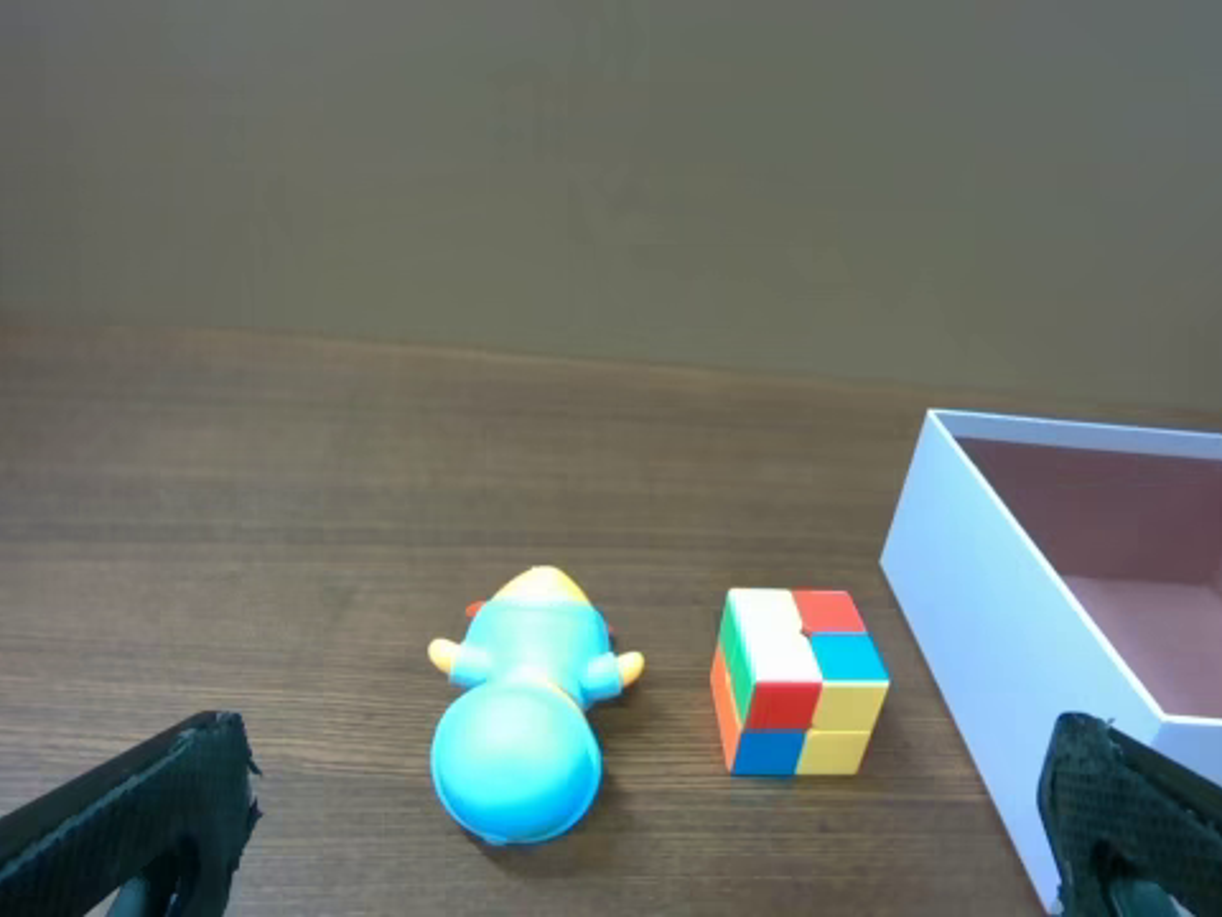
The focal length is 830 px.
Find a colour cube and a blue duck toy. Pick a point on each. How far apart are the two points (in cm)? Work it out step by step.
Colour cube: pixel (798, 673), depth: about 28.2 cm
Blue duck toy: pixel (515, 762), depth: about 24.7 cm
Gap across the image: about 9.2 cm
Depth gap = 28.2 - 24.7 = 3.5 cm
Straight-line distance = sqrt(gap across the image^2 + depth gap^2) = sqrt(9.2^2 + 3.5^2) = 9.8 cm
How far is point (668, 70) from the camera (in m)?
0.528
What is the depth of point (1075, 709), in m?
0.258
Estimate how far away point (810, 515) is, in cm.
46.7
